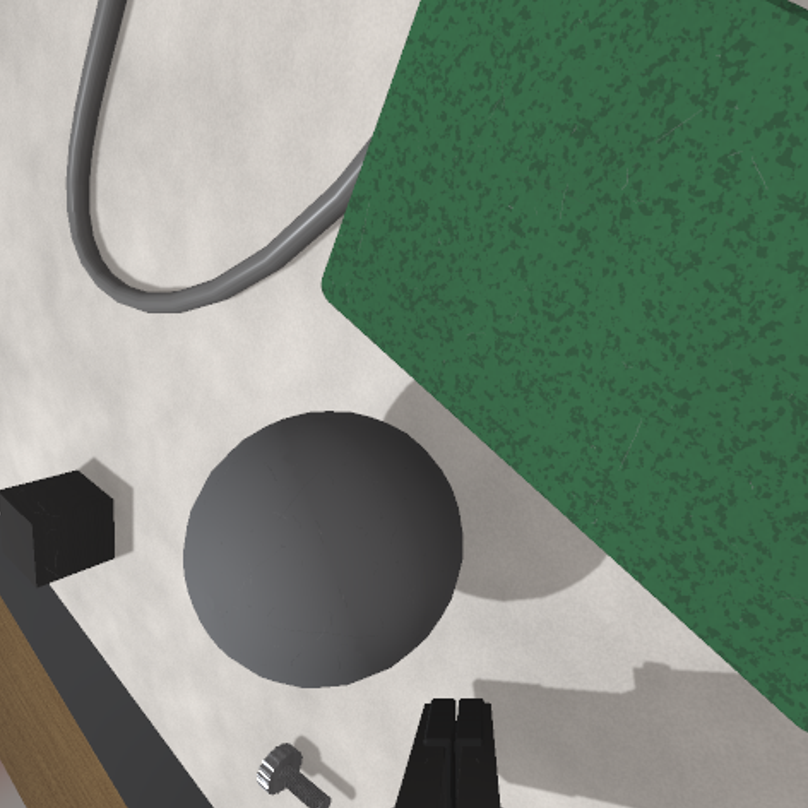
> Relative to the gripper, is the spot at (374, 750) on the left? Yes or no?
Yes.
> The cube at (57, 526): still ahead of the fingertips after they advance 5.8 cm in the direction they face? Yes or no?
Yes.
> Is the cube at (57, 526) located on the left relative to the gripper in this image? Yes or no?
Yes.
> Gripper-to-bolt alignment offset, please. Roughly is fine.
The sideways and vertical offset from the gripper's axis to the bolt is 6 cm left and 4 cm down.
> How far away from the viewer does the ball sit? Roughly is fine.
The distance from the camera to the ball is 11 cm.
> What is the full left/right, up/down, forward/back move of the jaws toward the sponge at (723, 314)? Roughly is fine.
The move that takes the tool tip to the sponge at (723, 314), in its own frame, is 4 cm right, 10 cm up and 7 cm back.
